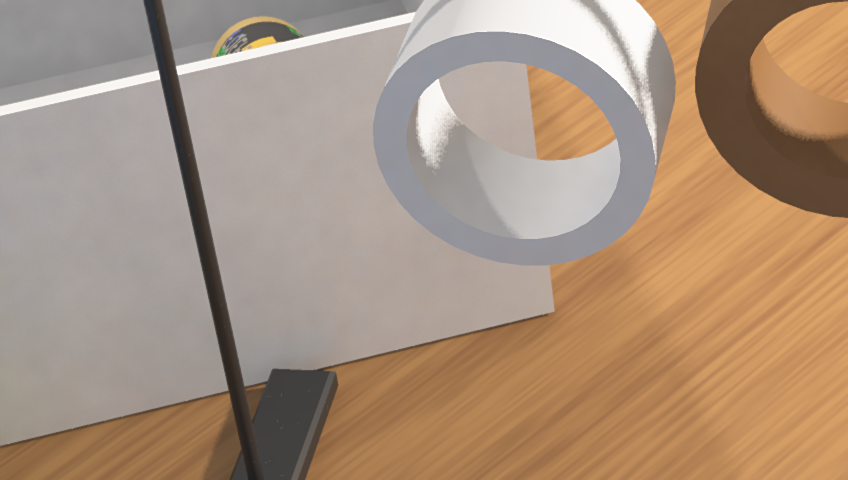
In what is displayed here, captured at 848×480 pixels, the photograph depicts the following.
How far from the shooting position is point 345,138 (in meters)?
1.088

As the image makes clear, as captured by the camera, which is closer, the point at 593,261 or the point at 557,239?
the point at 557,239

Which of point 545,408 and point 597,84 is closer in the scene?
point 597,84

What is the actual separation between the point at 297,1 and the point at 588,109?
18.7cm

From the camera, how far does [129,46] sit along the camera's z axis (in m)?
1.377

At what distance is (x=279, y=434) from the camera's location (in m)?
1.108

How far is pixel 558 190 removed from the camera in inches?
36.44

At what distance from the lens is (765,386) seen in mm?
1112

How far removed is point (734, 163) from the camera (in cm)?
92.6

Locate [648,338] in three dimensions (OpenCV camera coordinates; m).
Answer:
(0.102, 0.045, 1.148)

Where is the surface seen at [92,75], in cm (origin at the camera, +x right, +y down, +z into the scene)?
(-17.9, -8.9, 137.4)

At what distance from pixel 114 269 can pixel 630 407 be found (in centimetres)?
23.3

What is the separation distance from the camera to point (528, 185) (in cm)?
93.1

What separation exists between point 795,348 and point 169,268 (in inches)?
11.01

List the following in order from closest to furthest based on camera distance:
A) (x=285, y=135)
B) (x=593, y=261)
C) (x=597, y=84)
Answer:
(x=597, y=84) → (x=285, y=135) → (x=593, y=261)

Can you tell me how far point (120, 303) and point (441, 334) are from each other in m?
0.150

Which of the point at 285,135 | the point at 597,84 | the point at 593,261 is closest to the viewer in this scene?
the point at 597,84

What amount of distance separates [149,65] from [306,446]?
344mm

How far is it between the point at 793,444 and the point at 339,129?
235 millimetres

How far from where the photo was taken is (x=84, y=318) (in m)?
1.110

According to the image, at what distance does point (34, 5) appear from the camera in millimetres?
1350

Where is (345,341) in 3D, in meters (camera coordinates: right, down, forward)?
(-0.036, 0.046, 1.151)
